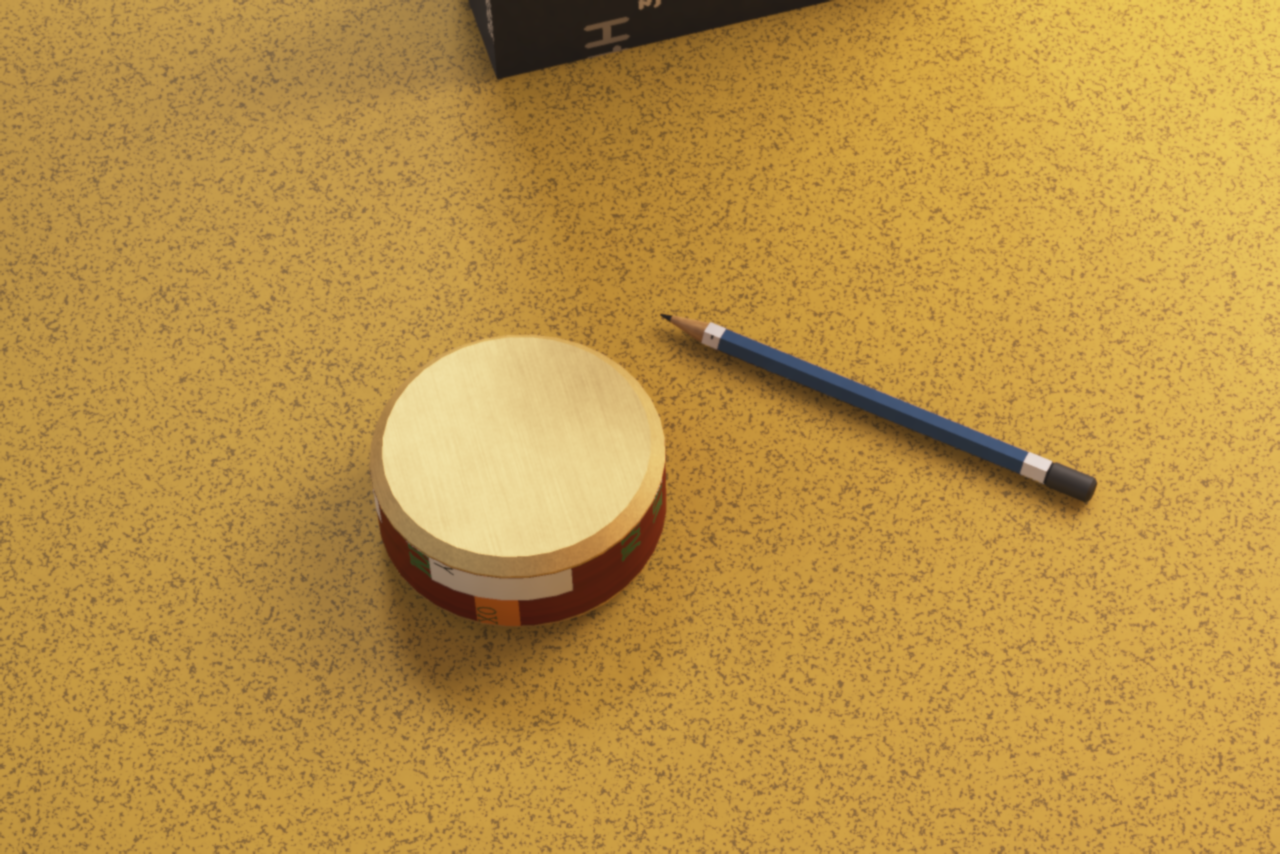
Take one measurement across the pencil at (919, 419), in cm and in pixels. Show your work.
Physical size: about 14.4 cm
Edge pixels: (660, 313), (1094, 491)
Size in pixels = sqrt((1094 - 660)^2 + (491 - 313)^2) = 469 px
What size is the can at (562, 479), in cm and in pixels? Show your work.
Physical size: about 8.3 cm
Edge pixels: (372, 484), (665, 477)
Size in pixels = sqrt((665 - 372)^2 + (484 - 477)^2) = 293 px
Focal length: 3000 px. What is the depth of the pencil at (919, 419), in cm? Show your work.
Depth = focal length * physical size / size in pixels = 3000 * 14.4 / 469 = 92.1 cm
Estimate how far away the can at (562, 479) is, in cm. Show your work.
Depth = focal length * physical size / size in pixels = 3000 * 8.3 / 293 = 85.0 cm
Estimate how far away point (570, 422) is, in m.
0.86
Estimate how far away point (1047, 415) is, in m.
0.90
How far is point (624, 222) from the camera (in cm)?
95.0
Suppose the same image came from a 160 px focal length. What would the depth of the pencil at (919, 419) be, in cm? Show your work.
Depth = focal length * physical size / size in pixels = 160 * 14.4 / 469 = 4.9 cm
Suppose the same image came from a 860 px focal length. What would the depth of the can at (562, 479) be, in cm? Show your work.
Depth = focal length * physical size / size in pixels = 860 * 8.3 / 293 = 24.4 cm
